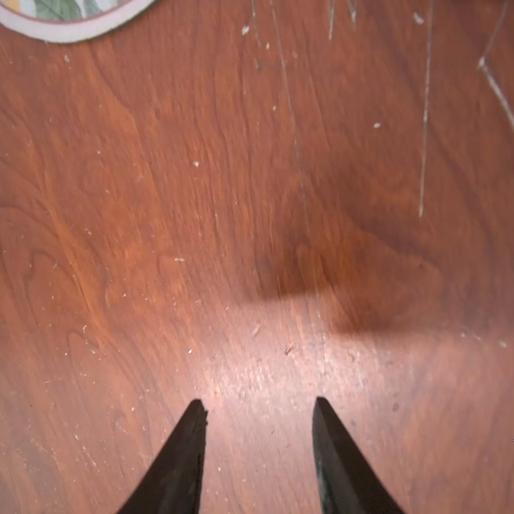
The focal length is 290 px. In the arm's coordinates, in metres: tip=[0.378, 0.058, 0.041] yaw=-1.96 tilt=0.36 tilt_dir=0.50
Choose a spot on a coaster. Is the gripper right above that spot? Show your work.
Coaster: at (50, 20)
Spot straight below the gripper: (284, 363)
Gap right in the image ≈ -0.100 m
Gap up in the image ≈ 0.129 m
Image right, in the arm's axes = (cos(yaw), sin(yaw)) = (cos(-1.96), sin(-1.96)) = (-0.379, -0.925)
Image up, in the arm's axes = (-sin(yaw), cos(yaw)) = (0.925, -0.379)
Move = gap right × image right + gap up × image up = -0.100 × (-0.379, -0.925) + 0.129 × (0.925, -0.379) = (0.157, 0.044) m
Target = tip + move = (0.378, 0.058) + (0.157, 0.044) = (0.535, 0.102) m
Distance to move = √(0.157² + 0.044²) = 0.163 m
Lined up (within 0.02 m)? 0.163 ≥ 0.02, so no
